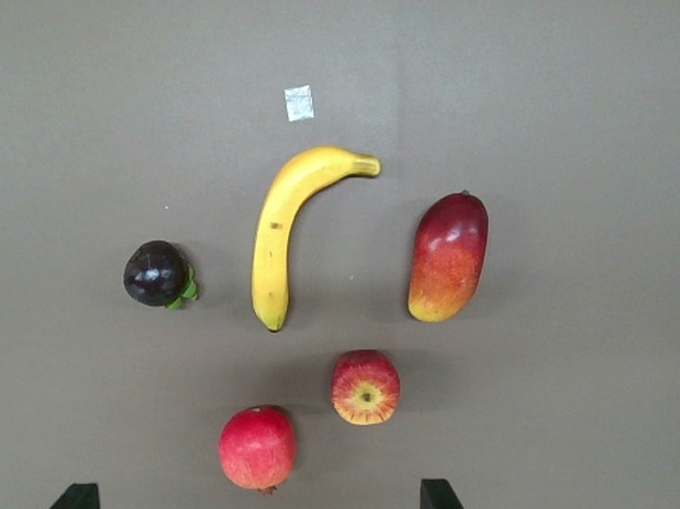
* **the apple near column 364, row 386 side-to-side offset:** right 7.0 cm
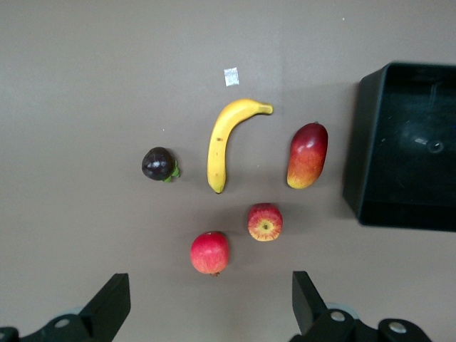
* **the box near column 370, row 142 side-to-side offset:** right 22.3 cm
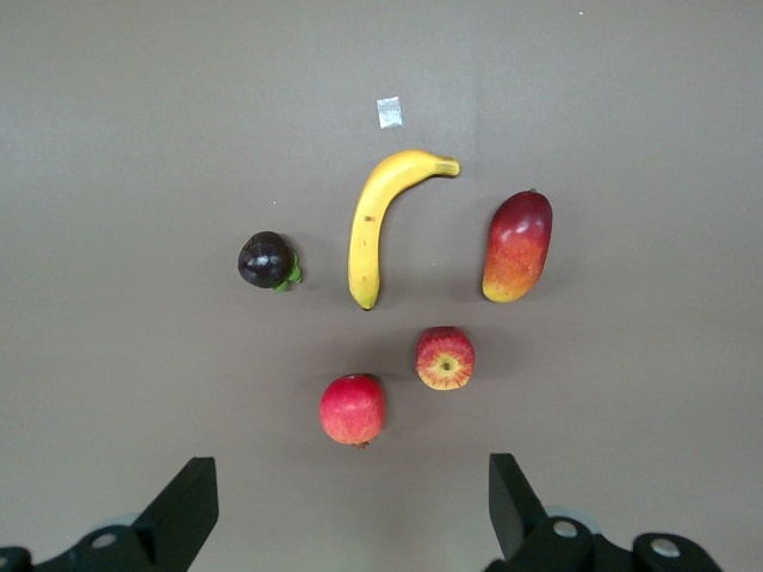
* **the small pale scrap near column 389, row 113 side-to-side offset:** right 1.4 cm
